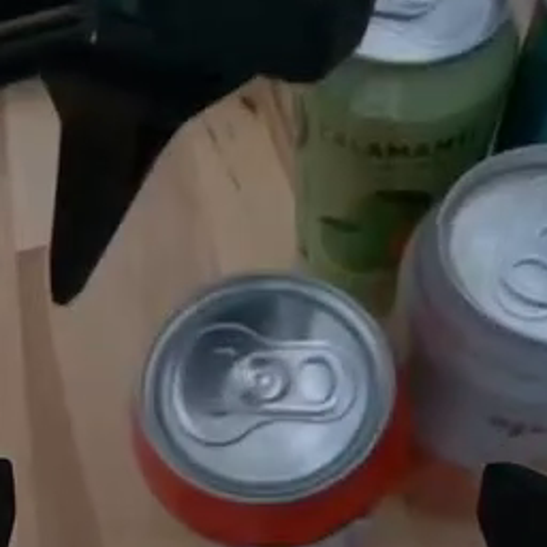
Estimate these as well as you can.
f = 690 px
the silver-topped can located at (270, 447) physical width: 63 mm.
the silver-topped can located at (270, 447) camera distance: 149 mm.
